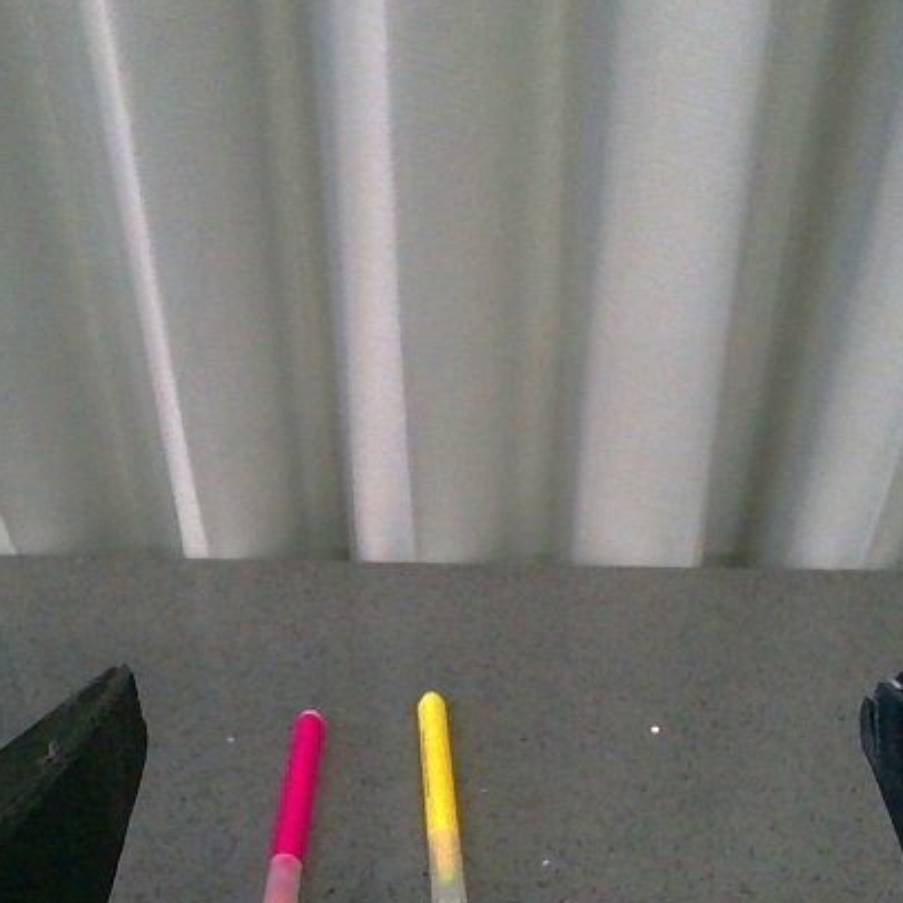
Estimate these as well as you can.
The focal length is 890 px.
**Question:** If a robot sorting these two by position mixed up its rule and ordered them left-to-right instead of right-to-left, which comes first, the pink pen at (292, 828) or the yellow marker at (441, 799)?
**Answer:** The pink pen.

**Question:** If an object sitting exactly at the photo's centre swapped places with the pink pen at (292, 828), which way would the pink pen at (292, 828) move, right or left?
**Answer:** Right.

